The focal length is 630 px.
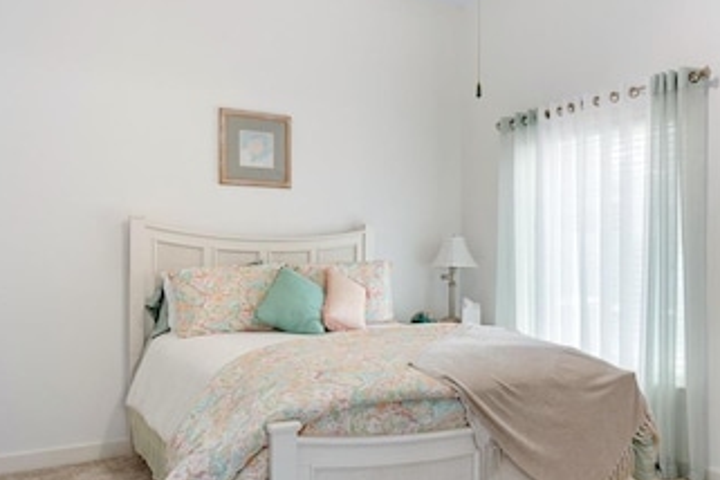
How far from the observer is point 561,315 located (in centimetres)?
369

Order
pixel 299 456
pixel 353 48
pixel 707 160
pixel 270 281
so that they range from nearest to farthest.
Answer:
1. pixel 299 456
2. pixel 707 160
3. pixel 270 281
4. pixel 353 48

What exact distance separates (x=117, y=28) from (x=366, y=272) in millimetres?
1909

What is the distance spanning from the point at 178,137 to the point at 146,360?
1282 millimetres

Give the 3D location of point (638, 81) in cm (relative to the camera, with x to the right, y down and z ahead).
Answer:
(148, -83, 332)

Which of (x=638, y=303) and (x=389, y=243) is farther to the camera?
(x=389, y=243)

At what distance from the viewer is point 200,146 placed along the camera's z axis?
12.5 ft

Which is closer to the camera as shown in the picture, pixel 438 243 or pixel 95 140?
pixel 95 140

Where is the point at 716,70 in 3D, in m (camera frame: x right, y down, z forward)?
(1.70, -0.80, 2.95)

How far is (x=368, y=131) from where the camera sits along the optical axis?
172 inches

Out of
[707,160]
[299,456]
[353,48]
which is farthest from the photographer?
[353,48]

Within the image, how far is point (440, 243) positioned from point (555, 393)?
2.49m

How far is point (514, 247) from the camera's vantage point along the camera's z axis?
4047 millimetres

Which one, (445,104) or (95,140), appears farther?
(445,104)

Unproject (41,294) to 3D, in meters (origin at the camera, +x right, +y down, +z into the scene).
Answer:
(-1.63, 0.30, 3.37)

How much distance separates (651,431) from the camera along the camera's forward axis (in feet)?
7.80

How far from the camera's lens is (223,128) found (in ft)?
12.7

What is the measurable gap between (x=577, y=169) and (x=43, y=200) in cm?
290

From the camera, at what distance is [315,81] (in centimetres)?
419

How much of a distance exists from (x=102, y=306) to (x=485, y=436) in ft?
7.65

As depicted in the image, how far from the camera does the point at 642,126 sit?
3.28m

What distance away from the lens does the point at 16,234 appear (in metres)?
3.33

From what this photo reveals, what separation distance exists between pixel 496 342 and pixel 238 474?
115cm
